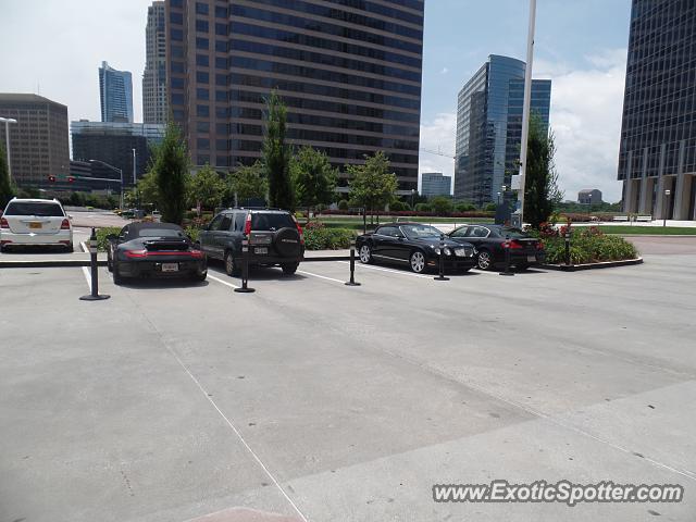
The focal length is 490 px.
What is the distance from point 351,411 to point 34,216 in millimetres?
16014

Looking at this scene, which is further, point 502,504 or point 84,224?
point 84,224

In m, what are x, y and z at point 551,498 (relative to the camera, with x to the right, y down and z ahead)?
(1.31, 1.53, 3.18)

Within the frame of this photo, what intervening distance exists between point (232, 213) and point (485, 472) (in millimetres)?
11174

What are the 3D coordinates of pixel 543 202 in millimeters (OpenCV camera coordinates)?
(8055, -2401, 20391)

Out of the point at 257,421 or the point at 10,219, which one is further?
the point at 10,219

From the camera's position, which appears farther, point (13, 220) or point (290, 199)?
point (290, 199)

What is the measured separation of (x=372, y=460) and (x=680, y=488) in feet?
6.71

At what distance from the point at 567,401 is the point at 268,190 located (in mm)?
19448

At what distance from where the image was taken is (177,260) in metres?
10.9

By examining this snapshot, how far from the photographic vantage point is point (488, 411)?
4500 mm

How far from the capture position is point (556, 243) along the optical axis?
17.6m

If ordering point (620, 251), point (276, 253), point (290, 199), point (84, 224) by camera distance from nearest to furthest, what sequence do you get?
point (276, 253) → point (620, 251) → point (290, 199) → point (84, 224)

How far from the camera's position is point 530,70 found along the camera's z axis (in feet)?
61.7

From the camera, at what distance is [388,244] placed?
52.0ft

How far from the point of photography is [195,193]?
47.2 meters

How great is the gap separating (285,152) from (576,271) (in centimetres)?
1316

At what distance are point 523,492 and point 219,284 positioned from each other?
31.0 feet

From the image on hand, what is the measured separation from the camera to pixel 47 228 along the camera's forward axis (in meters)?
16.4

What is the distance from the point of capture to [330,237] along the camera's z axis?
20.6 meters

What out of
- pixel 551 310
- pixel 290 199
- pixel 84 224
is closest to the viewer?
pixel 551 310

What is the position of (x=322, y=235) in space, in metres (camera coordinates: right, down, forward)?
(-1.07, -1.07, 20.67)

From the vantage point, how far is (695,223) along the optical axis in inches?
2773
